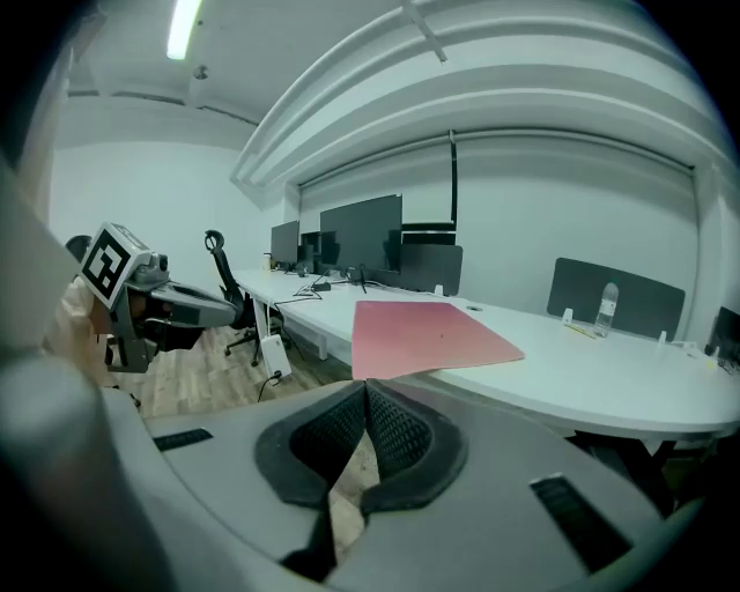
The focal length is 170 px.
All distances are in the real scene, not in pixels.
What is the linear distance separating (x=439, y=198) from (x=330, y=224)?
726 mm

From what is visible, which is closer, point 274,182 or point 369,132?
point 369,132

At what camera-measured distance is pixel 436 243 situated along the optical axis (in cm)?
109.0

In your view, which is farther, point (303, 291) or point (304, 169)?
point (304, 169)

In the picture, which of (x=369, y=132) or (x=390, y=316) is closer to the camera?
(x=390, y=316)

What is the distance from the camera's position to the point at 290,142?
51.48 inches

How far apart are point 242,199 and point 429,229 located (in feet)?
8.381

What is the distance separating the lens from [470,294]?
991 mm

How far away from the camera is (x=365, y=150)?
118.4 cm

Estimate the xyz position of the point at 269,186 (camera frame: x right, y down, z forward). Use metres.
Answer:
(-1.364, -1.460, 2.006)

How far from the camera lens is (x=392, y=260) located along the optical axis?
0.805 meters

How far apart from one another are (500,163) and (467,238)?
507mm

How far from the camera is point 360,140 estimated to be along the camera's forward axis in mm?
1055

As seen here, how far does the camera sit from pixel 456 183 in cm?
92.7

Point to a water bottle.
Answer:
[605, 309]

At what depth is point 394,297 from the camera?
0.802m

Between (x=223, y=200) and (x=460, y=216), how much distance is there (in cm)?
279.9

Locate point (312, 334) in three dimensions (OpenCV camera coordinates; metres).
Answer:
(-0.594, 0.441, 1.769)
